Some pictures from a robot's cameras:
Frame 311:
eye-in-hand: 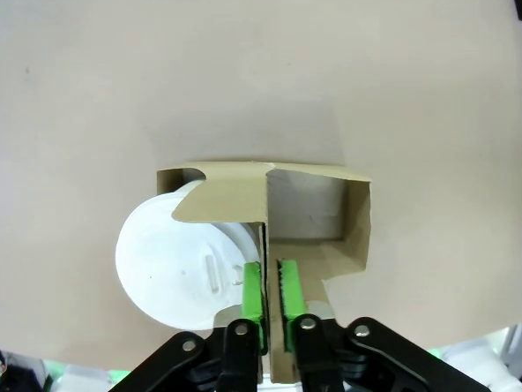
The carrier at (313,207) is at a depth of thirty-four centimetres.
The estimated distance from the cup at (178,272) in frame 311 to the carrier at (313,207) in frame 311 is twenty centimetres.
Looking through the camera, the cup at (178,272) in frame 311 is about eighteen centimetres away.
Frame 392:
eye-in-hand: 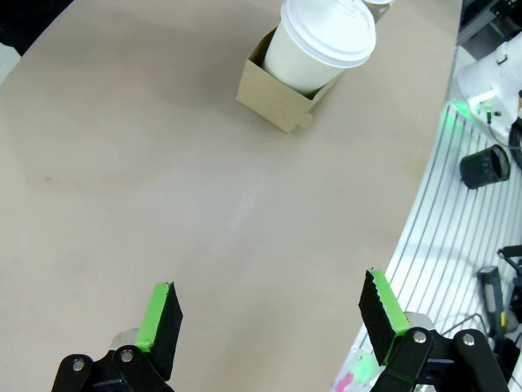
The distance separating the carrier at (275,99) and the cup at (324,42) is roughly twelve centimetres.
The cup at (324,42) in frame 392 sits twenty-four centimetres from the camera.
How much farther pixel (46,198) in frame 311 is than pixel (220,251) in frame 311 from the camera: seventeen centimetres.
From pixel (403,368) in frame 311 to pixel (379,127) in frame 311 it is twenty-nine centimetres.
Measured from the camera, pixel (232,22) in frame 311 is thirty-one centimetres away.
